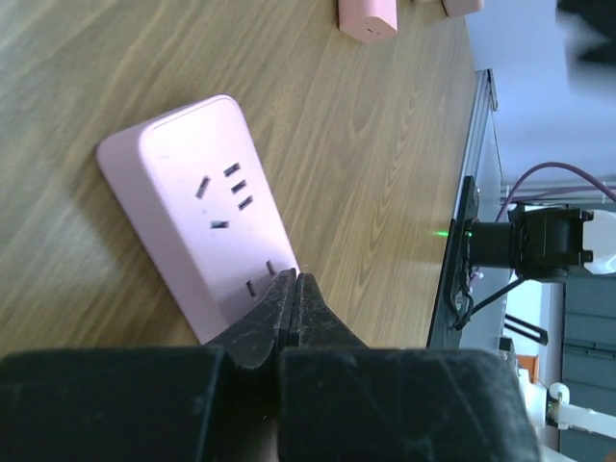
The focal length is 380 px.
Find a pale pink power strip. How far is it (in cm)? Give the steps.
Location: (369, 19)
Edge pixels: (339, 21), (397, 21)
Apparent size = 397 − 339 = 58 px
True size ≈ 3.7 cm
Distance from the camera = focal length × true size ÷ apparent size = 380 × 3.7 ÷ 58 = 24.2 cm
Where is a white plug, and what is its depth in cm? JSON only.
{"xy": [185, 175], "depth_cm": 11.1}
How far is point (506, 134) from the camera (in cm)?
73.8
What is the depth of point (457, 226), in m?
0.497
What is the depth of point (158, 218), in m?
0.112
